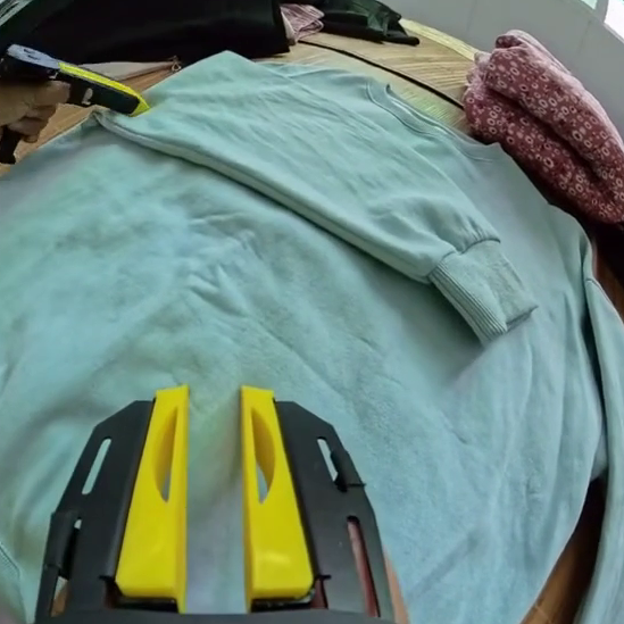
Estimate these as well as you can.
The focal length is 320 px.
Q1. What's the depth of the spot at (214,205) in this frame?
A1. 0.250 m

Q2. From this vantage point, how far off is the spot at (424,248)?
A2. 0.248 m

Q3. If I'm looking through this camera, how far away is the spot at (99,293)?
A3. 0.190 m

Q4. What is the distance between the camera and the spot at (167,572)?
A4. 0.044 m

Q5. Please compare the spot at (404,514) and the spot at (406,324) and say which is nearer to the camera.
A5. The spot at (404,514)

